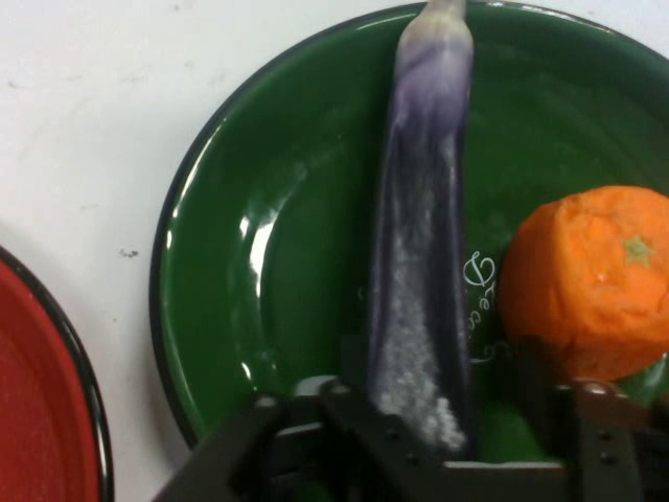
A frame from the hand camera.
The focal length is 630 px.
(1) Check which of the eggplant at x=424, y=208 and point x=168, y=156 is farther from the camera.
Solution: point x=168, y=156
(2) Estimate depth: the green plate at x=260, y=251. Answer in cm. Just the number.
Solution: 24.8
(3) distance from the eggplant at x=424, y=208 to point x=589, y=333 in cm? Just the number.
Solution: 6.2
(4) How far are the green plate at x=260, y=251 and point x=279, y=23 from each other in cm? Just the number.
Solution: 11.6
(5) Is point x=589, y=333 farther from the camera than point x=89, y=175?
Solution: No
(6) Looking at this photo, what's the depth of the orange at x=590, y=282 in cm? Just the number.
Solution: 18.9
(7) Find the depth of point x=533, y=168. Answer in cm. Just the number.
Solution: 25.6
